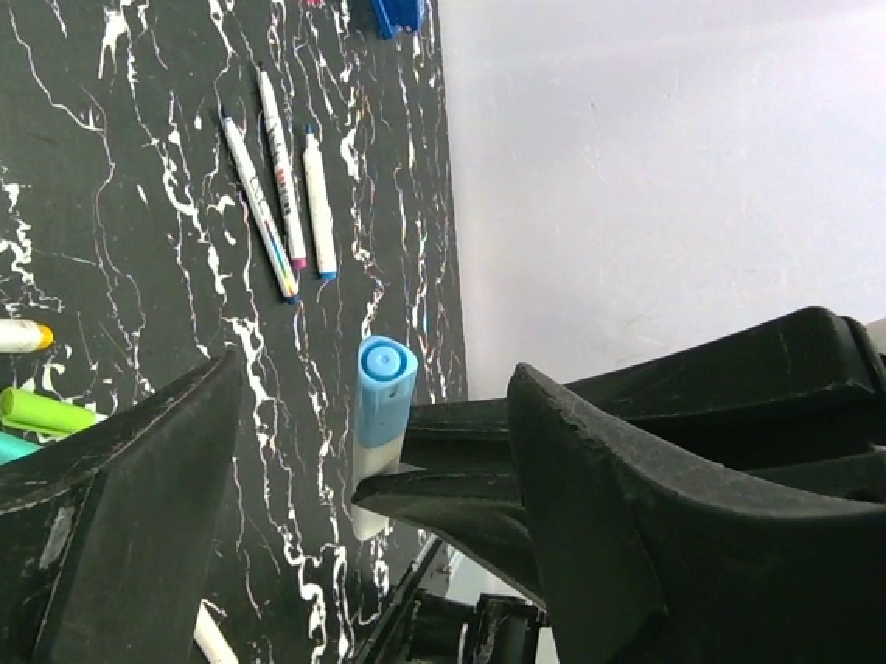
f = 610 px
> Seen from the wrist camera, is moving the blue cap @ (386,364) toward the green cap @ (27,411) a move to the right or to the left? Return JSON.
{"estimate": "left"}
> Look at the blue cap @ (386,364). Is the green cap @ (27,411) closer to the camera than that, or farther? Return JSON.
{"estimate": "farther"}
